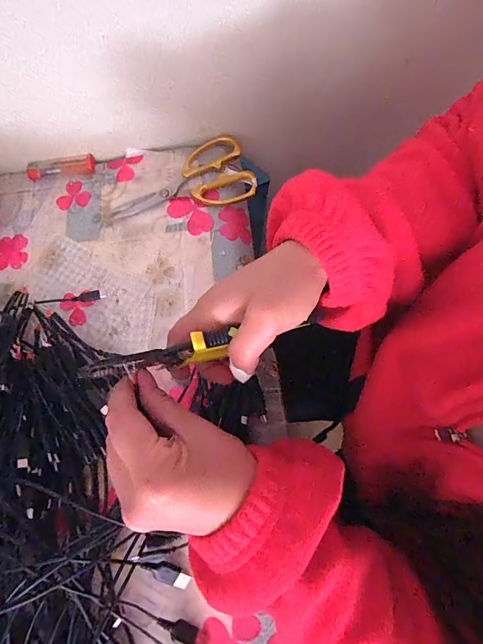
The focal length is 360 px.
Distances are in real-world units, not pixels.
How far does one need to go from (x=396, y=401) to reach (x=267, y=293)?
0.496ft

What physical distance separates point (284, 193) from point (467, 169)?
0.454 ft

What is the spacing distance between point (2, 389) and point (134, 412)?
190 mm

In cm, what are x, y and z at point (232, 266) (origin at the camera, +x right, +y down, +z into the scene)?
(-1.0, -6.4, 41.3)

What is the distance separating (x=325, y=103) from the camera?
474 mm

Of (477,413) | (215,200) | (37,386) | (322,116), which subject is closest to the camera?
(477,413)

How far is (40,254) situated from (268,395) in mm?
317

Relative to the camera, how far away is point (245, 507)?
20.1cm

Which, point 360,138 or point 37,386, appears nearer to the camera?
point 37,386

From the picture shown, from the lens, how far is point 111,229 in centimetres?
43.4

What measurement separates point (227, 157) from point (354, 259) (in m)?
0.282

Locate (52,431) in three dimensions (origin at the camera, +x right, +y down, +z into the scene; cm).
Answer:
(-17.1, 9.9, 32.6)

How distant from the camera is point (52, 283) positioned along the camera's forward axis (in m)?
0.418

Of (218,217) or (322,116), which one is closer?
(218,217)

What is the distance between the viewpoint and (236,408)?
13.37 inches

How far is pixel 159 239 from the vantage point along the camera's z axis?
426mm

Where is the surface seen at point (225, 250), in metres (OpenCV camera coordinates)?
(-0.018, -0.083, 0.417)

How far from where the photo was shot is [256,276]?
0.244m

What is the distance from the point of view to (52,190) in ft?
1.495

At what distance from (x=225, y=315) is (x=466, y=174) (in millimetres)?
212

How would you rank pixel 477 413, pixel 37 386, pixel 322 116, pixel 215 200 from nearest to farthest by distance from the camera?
pixel 477 413 < pixel 37 386 < pixel 215 200 < pixel 322 116

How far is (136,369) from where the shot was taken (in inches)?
9.45
